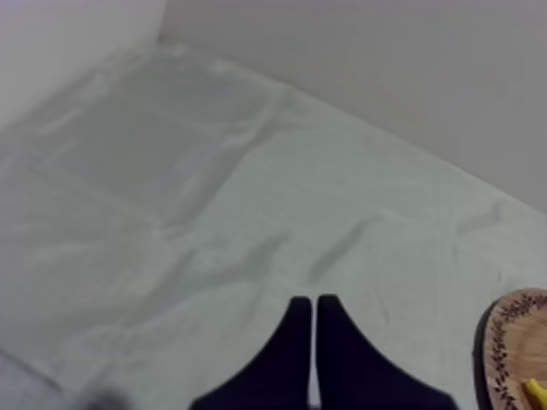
| range to the board at (544, 337) (centimeters) | 39.3 |
| camera range to the spot at (524, 142) (centimeters) | 60.1 |
| the spot at (265, 282) z distance from camera (centimeters) | 37.0 |
| farther one between the spot at (133, 296) and the spot at (90, 69) | spot at (90, 69) |
| 3D dist the board at (544, 337) to the spot at (451, 261) (centimeters) | 14.9 |
